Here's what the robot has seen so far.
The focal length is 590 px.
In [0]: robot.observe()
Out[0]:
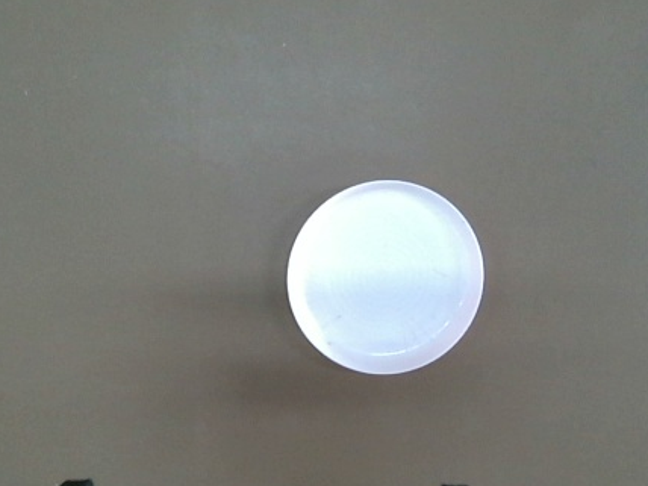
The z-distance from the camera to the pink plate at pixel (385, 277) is 563 millimetres.
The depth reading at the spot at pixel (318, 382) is 576 millimetres.
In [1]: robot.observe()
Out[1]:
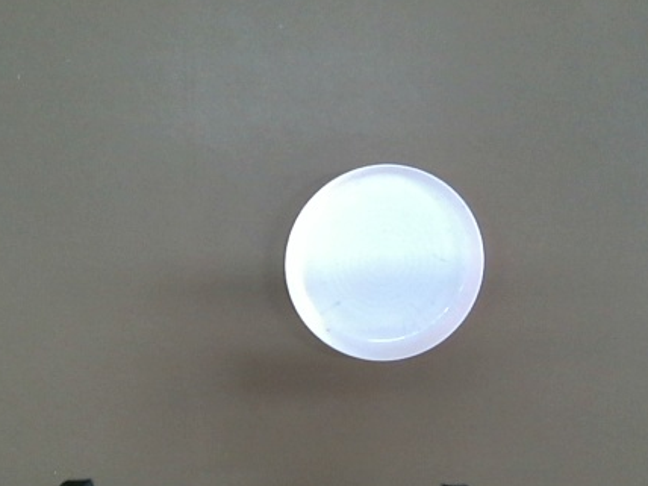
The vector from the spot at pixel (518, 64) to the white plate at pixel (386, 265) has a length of 219 millimetres.
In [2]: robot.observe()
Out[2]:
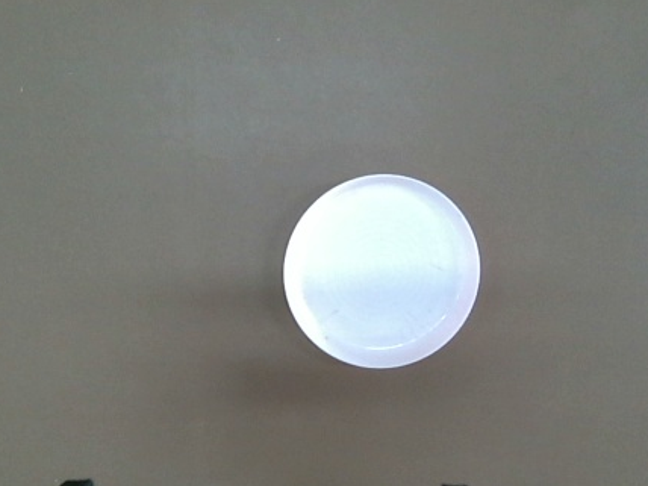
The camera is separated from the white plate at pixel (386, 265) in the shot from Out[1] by 558 millimetres.
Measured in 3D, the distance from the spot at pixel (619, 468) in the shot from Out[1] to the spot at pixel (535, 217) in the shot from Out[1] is 280 millimetres.
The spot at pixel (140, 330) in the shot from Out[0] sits 565 millimetres from the camera.
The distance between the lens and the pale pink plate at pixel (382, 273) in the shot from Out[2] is 565 millimetres.
